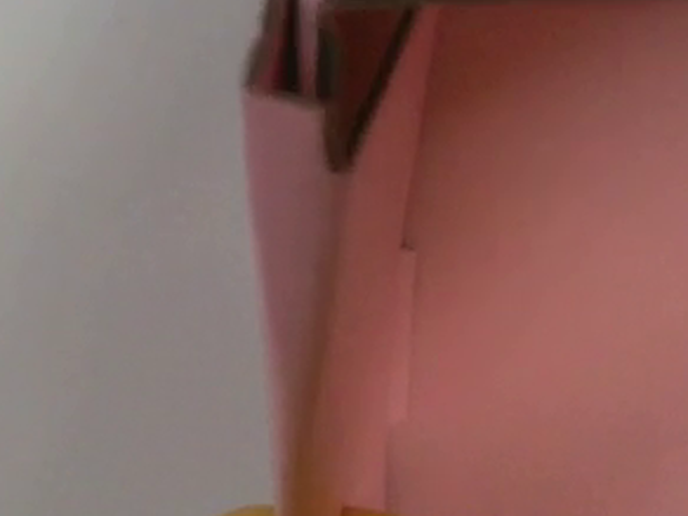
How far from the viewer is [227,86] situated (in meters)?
0.256

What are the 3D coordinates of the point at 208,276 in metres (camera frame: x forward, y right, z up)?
(0.235, -0.035, -0.005)

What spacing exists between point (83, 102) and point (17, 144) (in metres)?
0.023

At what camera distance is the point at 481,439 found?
159 mm

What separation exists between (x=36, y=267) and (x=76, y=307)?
0.059 feet

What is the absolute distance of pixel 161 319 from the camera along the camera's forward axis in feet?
0.764

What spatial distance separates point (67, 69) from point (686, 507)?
0.202 m

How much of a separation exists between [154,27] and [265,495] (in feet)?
0.457

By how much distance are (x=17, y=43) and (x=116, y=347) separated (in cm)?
10.7

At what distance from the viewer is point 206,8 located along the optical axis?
0.266 meters

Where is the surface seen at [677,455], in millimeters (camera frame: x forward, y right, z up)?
(164, 58, -34)

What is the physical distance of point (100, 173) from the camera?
0.253m

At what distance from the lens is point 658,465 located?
0.164 meters

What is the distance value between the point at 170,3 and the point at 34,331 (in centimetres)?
10.4

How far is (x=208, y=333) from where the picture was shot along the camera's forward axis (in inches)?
9.02

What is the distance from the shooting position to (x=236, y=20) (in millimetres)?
262

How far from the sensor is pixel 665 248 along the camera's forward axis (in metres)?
0.153

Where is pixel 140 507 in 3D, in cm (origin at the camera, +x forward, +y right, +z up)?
(21.6, -4.8, -5.9)
